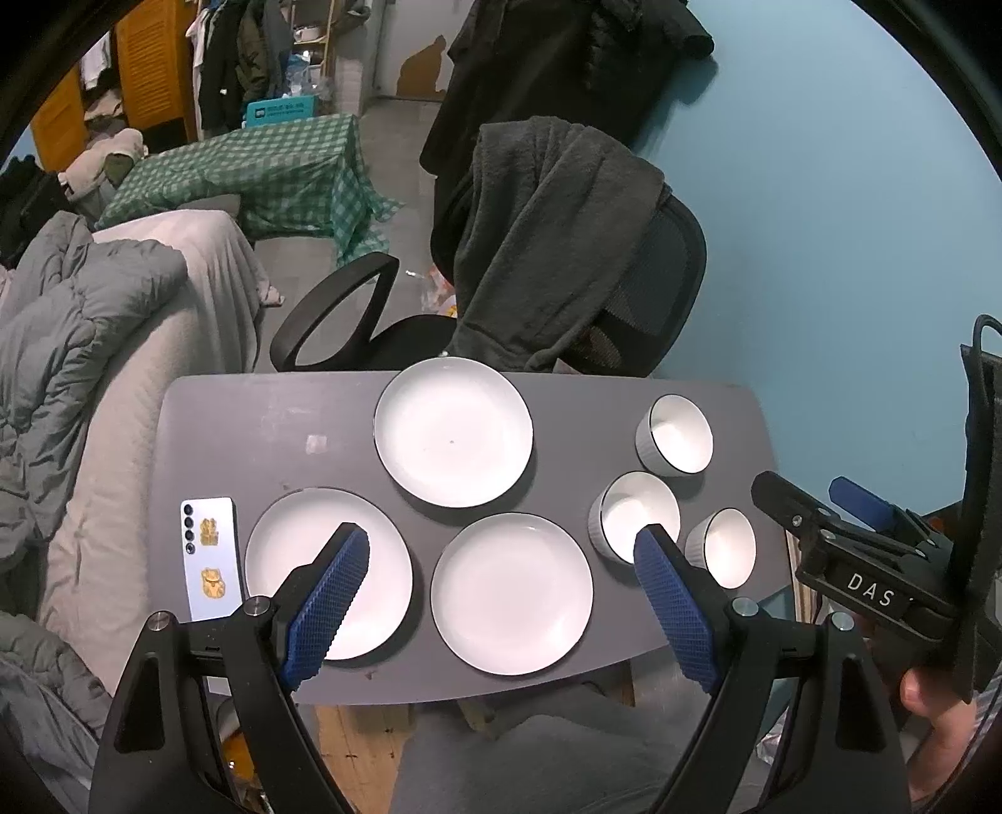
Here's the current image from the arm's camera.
Suppose a camera move to centre the white phone is too small. Which side of centre will the white phone still be on, right or left? -> Left
Pulling the white phone toward the side edge of the photo it's farthest from: right or left? -> Right
